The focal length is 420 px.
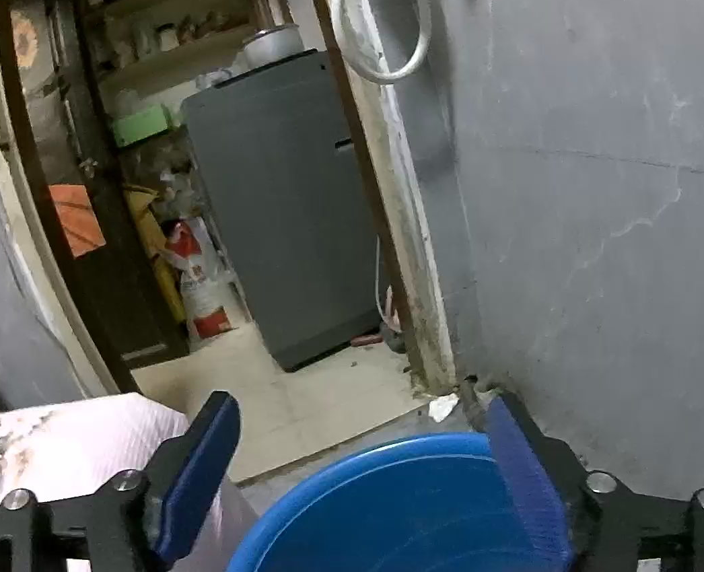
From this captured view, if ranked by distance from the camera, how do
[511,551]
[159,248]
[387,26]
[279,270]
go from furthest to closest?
[159,248] > [279,270] > [387,26] > [511,551]

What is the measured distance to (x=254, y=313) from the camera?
1153mm

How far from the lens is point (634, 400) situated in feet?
1.623

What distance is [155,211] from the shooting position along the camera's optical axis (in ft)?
5.024

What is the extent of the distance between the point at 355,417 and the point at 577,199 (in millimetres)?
736

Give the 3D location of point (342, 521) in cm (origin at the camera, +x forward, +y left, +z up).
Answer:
(32.6, 0.9, -20.9)

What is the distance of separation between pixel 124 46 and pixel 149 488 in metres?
2.110

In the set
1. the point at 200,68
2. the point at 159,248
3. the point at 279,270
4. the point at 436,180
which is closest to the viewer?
the point at 436,180

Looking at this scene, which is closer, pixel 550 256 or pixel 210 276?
pixel 550 256

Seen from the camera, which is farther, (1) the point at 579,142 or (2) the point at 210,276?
(2) the point at 210,276

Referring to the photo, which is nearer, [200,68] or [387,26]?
[387,26]

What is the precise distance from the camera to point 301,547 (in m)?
0.299

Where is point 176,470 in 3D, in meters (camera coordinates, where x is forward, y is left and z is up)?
(0.078, 0.038, -0.040)

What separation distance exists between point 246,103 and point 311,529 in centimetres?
97.9

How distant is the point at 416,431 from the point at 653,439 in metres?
0.537

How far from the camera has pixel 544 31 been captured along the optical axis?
0.416 meters

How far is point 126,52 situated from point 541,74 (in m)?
1.868

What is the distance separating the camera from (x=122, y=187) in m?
1.379

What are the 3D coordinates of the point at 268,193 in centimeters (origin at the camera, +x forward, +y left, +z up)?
(106.3, 22.0, 24.4)

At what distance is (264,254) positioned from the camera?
1.107m

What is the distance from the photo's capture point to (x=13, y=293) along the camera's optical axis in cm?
59.6

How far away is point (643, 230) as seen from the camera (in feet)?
1.325

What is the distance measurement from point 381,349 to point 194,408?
2.052 feet
